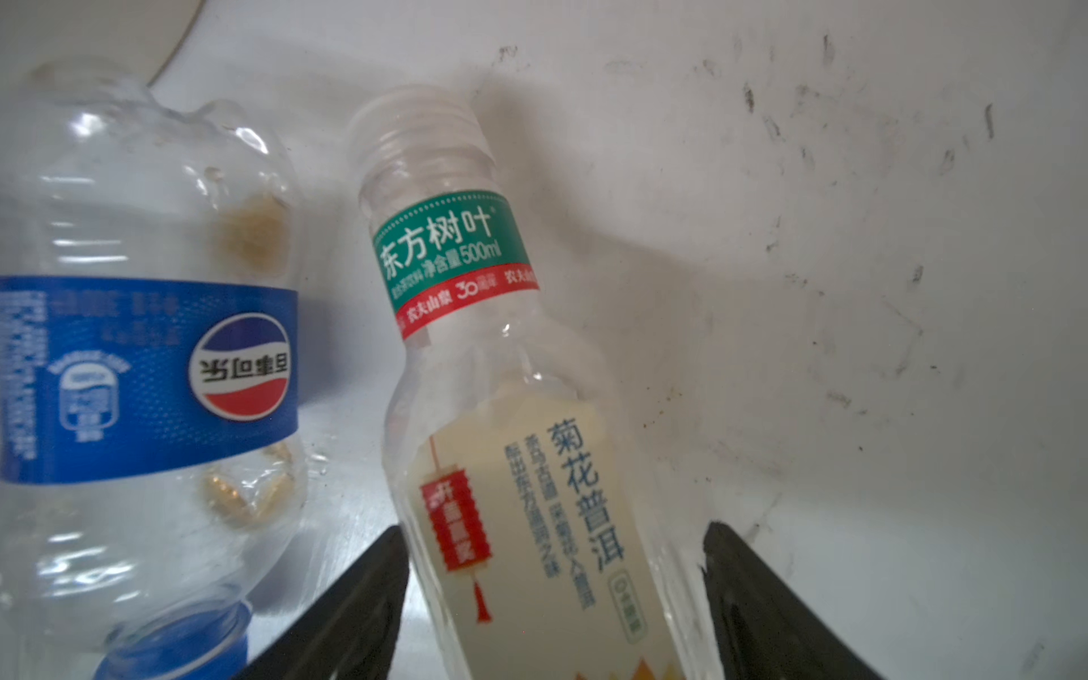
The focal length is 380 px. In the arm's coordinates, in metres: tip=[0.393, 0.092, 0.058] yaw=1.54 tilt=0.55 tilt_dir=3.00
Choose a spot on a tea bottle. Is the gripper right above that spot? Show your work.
Tea bottle: at (529, 470)
Spot straight below the gripper: (555, 550)
Error right in the picture ~ -0.007 m
Error up in the picture ~ 0.024 m
Picture right, in the arm's axes = (cos(yaw), sin(yaw)) = (cos(1.54), sin(1.54)) = (0.031, 1.000)
Picture up, in the arm's axes = (-sin(yaw), cos(yaw)) = (-1.000, 0.031)
Move = error right * picture right + error up * picture up = -0.007 * (0.031, 1.000) + 0.024 * (-1.000, 0.031) = (-0.024, -0.006) m
Target = tip + move = (0.393, 0.092) + (-0.024, -0.006) = (0.369, 0.086) m
Distance to move = sqrt((-0.024)**2 + (-0.006)**2) = 0.025 m
Lined up (within 0.02 m)? 0.025 >= 0.02, so no
